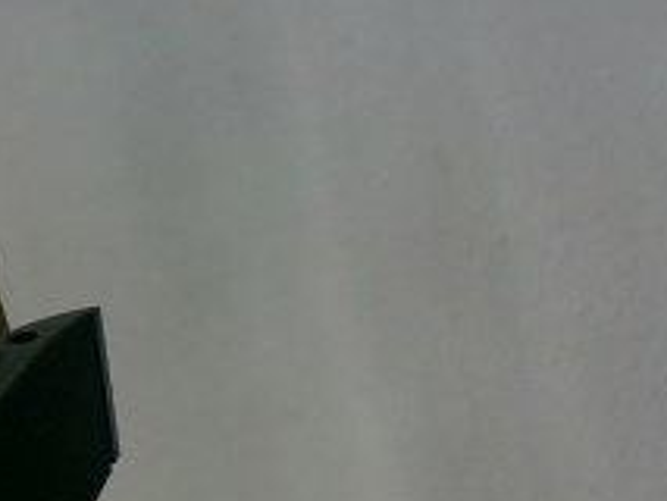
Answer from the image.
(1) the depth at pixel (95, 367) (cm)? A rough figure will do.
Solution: 10 cm
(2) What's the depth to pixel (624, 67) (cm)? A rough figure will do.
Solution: 21 cm
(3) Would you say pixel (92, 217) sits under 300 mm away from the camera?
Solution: Yes
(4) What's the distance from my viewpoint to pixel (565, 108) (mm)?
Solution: 208 mm
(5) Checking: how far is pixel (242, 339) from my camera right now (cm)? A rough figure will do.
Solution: 22 cm
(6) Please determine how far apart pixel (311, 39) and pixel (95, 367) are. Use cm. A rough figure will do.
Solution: 15 cm
